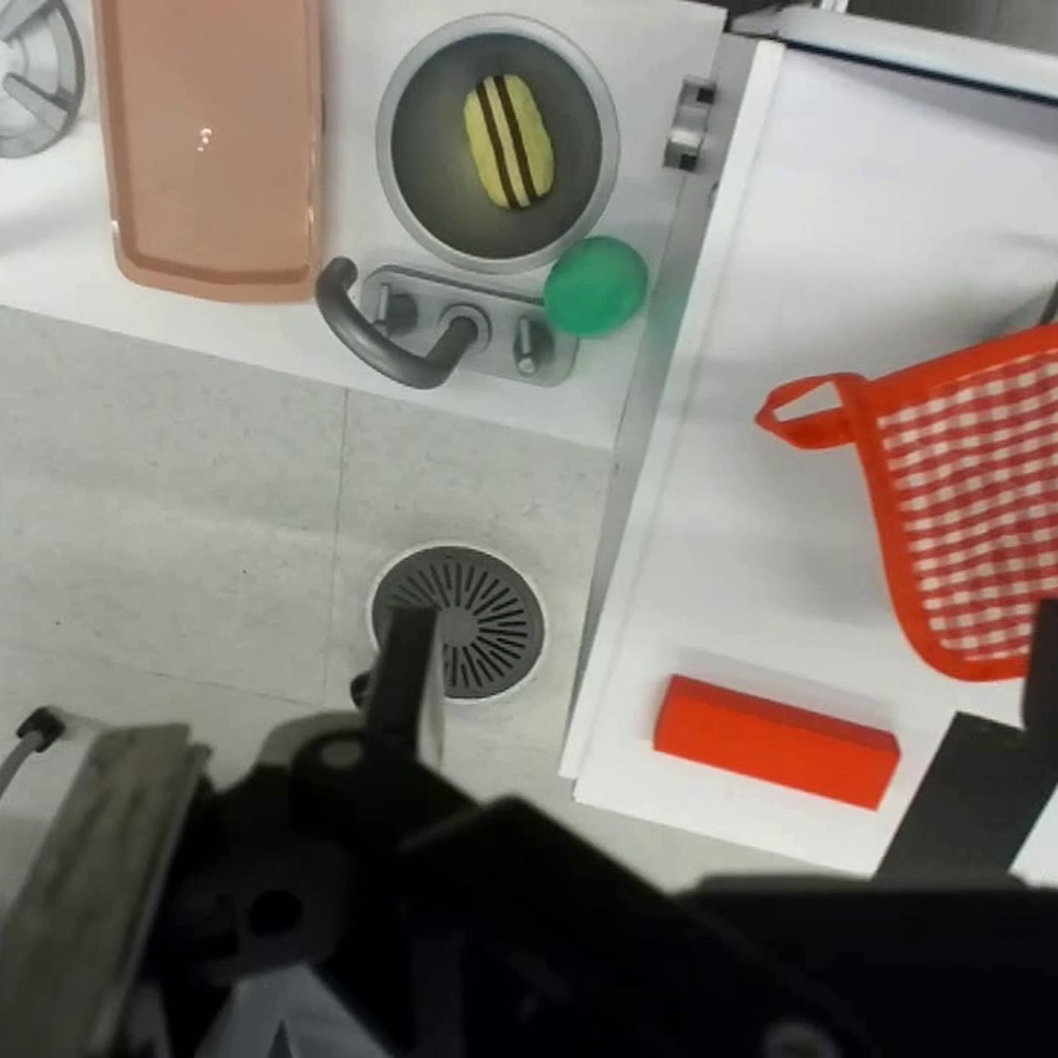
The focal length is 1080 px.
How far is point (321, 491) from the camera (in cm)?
138.3
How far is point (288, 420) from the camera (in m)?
1.349
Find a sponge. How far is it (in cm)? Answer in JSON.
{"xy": [510, 141], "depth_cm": 71.6}
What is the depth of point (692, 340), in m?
0.368
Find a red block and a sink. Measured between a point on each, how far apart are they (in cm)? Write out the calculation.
Red block: pixel (775, 739), depth ≈ 42.3 cm
Sink: pixel (429, 181), depth ≈ 74.0 cm
Difference across the image ≈ 36.3 cm
Depth difference = 74.0 - 42.3 = 31.7 cm
Straight-line distance = √(difference across the image² + depth difference²) = √(36.3² + 31.7²) = 48.2 cm
